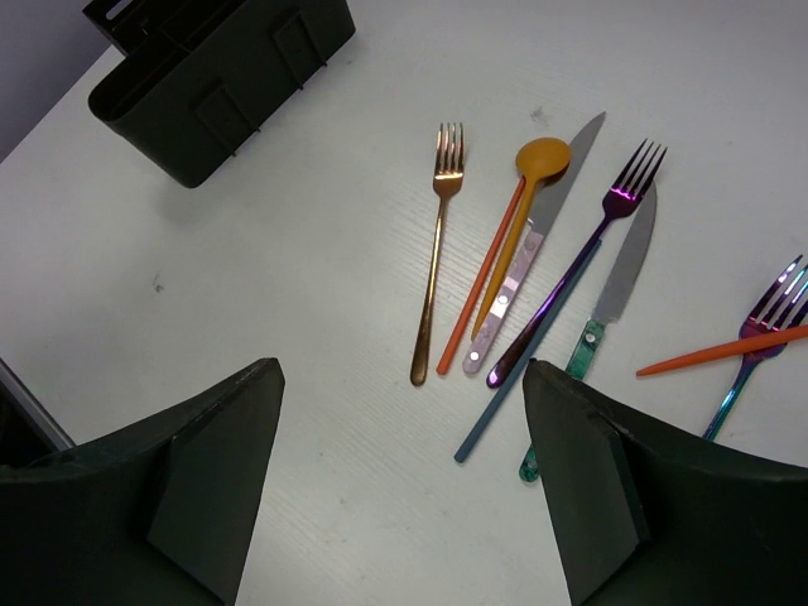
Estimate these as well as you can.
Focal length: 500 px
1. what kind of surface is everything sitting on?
it's all on a smooth, whitish tabletop.
2. How far must the arm move sideways so the gripper is aligned with the purple fork at [547, 304] in meters?
Probably 0.103 m right.
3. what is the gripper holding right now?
nothing, it's open and empty
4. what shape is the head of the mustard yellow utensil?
it's a rounded oval, like a spoon bowl.
5. Looking down from my wrist, is the thin blue handle at [484, 426] off to my left? Write 1 for yes and 0 for no.
0
